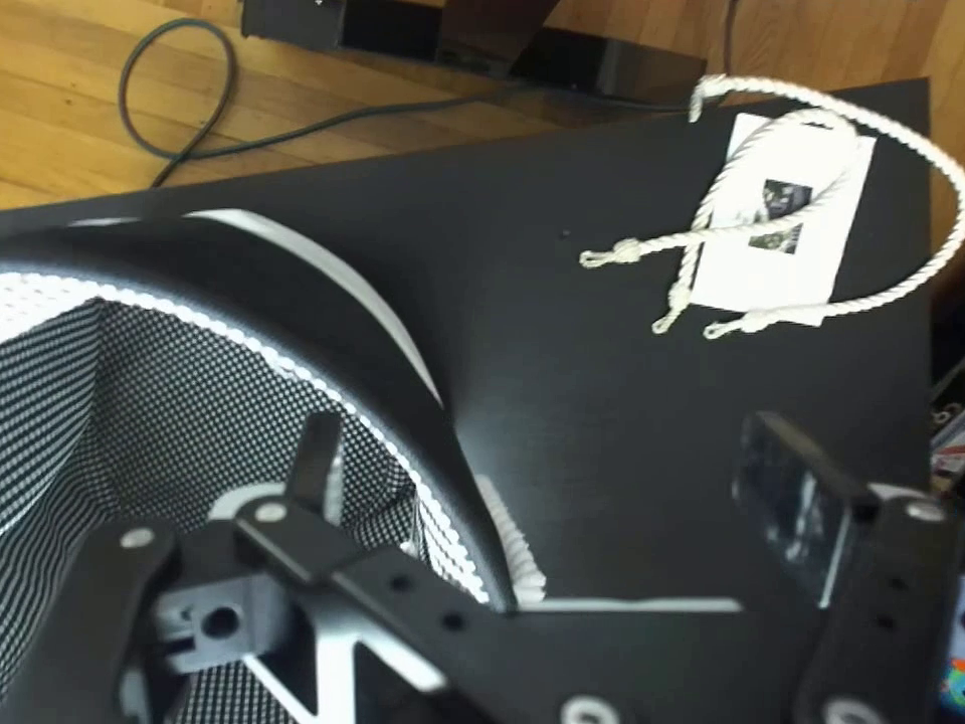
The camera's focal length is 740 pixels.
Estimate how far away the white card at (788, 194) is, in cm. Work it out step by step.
Physical size ≈ 17.4 cm
Edges: (758, 309), (807, 126)
Size in pixels = sqrt((807 - 758)^2 + (309 - 126)^2) = 189 px
Depth = focal length * physical size / size in pixels = 740 * 17.4 / 189 = 68.1 cm
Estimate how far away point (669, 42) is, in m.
1.179
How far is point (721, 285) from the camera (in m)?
0.718
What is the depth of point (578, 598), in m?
0.796
